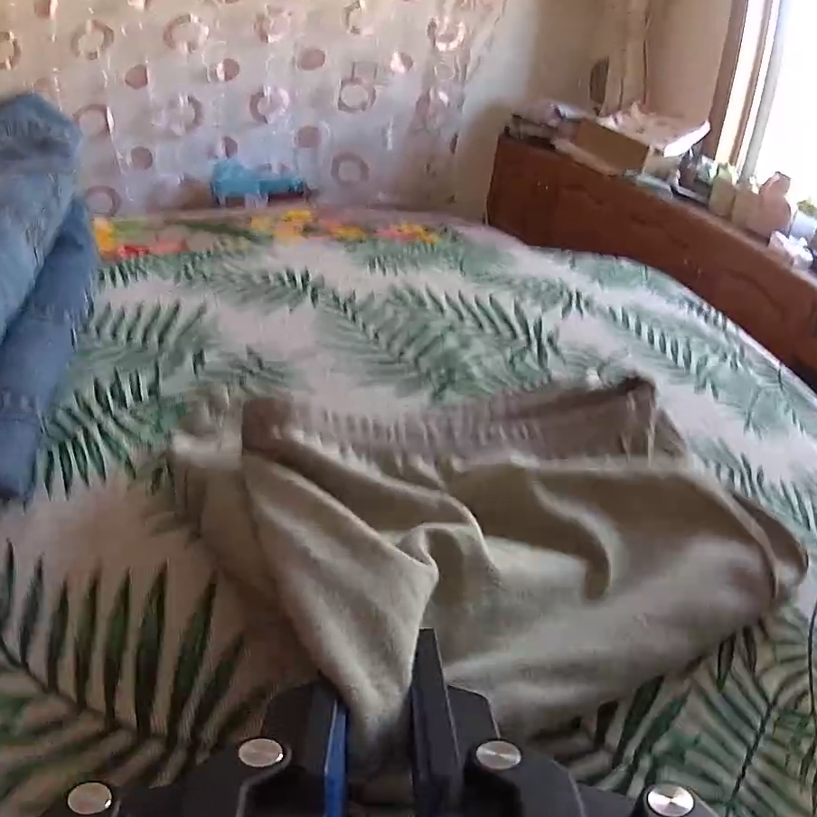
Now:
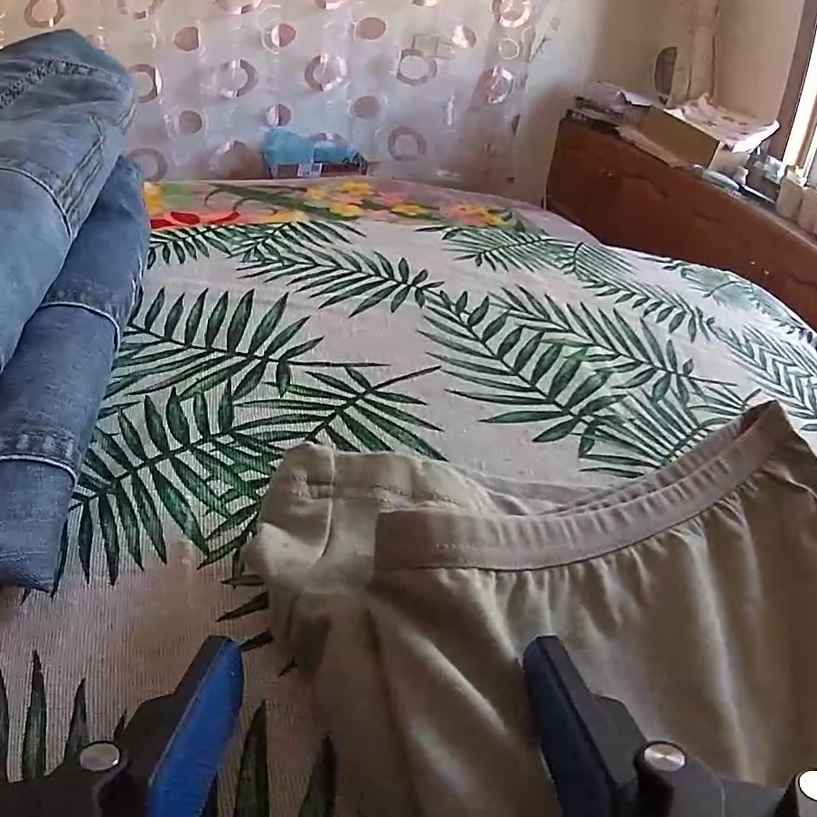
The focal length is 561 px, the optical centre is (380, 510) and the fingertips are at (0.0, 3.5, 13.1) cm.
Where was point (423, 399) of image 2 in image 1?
[305, 373]
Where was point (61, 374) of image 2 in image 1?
[32, 362]
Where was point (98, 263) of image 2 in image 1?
[59, 285]
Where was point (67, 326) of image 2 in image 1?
[36, 331]
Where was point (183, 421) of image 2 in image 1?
[122, 393]
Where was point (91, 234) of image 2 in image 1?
[53, 262]
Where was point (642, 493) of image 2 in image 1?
[471, 415]
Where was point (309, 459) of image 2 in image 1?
[209, 392]
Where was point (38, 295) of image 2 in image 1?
[17, 305]
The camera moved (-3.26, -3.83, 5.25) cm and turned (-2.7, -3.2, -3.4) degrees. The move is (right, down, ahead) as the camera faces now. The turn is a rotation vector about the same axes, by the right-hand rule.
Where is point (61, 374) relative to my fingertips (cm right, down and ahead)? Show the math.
Match in image 1: (32, 362)
Lens distortion: too large to triangulate
Estimated depth ≈ 14.1 cm
Right of the camera ≈ -9.3 cm
Down from the camera ≈ -4.0 cm
Offset = (right, down, depth) − fingertips = (-9.3, -4.0, 14.1) − (0.0, 3.5, 13.1) = (-9.3, -7.5, 1.0) cm
Would the fingertips close on that exact spot? no
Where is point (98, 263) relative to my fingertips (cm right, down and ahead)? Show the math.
Match in image 1: (59, 285)
Lens distortion: too large to triangulate
Estimated depth ≈ 17.6 cm
Right of the camera ≈ -10.6 cm
Down from the camera ≈ -9.3 cm
Offset = (right, down, depth) − fingertips = (-10.6, -9.3, 17.6) − (0.0, 3.5, 13.1) = (-10.6, -12.8, 4.5) cm
Would the fingertips close on that exact spot? no
